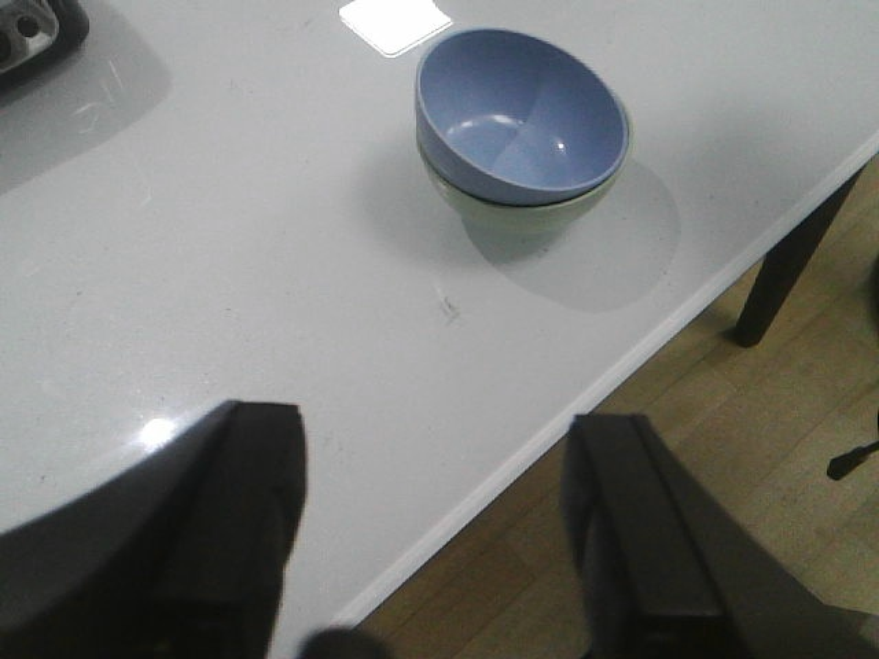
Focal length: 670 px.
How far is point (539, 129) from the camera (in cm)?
46.0
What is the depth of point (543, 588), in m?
0.979
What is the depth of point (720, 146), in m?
0.476
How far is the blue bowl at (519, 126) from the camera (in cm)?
42.0
